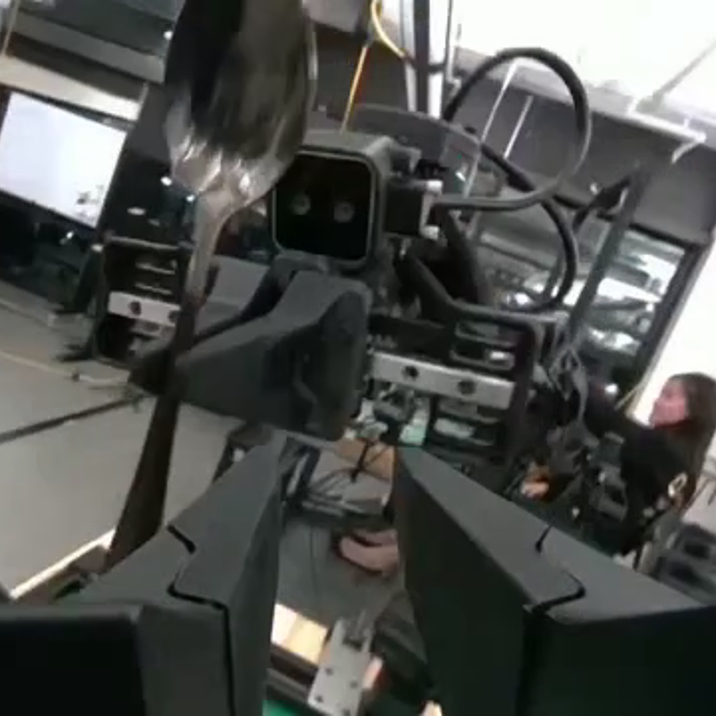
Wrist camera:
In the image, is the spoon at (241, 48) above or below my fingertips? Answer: above
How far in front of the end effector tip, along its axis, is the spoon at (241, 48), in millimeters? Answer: about 77 mm
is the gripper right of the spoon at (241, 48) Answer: yes
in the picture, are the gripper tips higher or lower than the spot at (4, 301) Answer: lower
